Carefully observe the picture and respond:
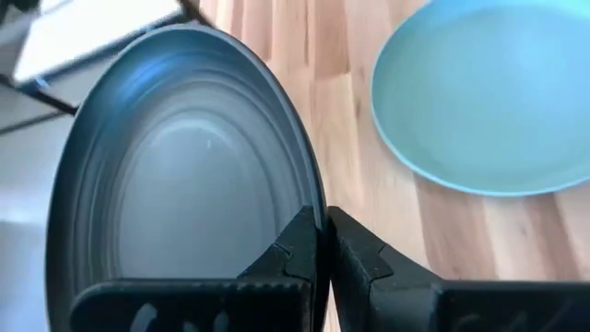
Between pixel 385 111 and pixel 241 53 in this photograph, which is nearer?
pixel 241 53

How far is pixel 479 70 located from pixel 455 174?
0.095 m

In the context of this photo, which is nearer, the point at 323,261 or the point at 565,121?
the point at 323,261

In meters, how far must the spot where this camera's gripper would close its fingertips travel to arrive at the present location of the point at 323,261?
0.025

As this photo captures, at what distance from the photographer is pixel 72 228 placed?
0.186 metres

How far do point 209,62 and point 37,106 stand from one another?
3038mm

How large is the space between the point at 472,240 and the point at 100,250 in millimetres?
252

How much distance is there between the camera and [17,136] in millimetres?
2366

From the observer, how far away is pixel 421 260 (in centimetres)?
22.5

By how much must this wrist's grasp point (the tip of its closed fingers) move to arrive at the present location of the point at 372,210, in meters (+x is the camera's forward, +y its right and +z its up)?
(0.142, 0.054, -0.016)

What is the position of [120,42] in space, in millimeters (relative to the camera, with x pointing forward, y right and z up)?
(213, -128, 91)

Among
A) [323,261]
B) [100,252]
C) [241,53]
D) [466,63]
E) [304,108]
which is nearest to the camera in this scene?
[323,261]

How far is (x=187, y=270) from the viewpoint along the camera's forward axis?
154 millimetres

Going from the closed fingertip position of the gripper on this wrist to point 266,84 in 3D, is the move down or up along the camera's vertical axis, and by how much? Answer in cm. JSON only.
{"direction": "up", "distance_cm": 5.2}

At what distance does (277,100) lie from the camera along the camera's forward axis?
11.2 cm

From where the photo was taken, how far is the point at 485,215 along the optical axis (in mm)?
217

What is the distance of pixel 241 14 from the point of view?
400 mm

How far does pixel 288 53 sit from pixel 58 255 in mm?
284

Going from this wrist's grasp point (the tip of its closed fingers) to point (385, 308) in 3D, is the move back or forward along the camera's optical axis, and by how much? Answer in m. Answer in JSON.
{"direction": "back", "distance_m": 0.057}

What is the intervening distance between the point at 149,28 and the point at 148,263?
15.4 cm

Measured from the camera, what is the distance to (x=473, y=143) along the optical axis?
9.17 inches

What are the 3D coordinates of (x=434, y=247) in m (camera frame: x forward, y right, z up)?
(0.224, 0.104, -0.060)

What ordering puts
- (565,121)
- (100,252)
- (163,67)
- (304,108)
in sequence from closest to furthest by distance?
(163,67)
(100,252)
(565,121)
(304,108)

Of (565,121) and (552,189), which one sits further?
(565,121)

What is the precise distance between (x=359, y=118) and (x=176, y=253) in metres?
0.198

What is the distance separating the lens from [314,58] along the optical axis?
0.326m

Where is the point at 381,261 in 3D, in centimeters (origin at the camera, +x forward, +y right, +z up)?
(6.6, 1.9, -2.1)
